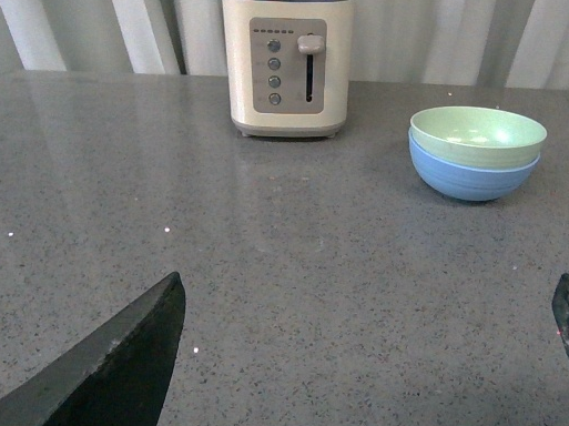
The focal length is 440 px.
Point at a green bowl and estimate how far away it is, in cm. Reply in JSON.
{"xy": [475, 137], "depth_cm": 51.3}
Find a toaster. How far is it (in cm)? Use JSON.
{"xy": [287, 14], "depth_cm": 48.2}
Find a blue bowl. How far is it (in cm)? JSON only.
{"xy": [465, 183], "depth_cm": 42.9}
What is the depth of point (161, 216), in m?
0.430
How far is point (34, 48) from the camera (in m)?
0.759
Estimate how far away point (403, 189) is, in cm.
48.7
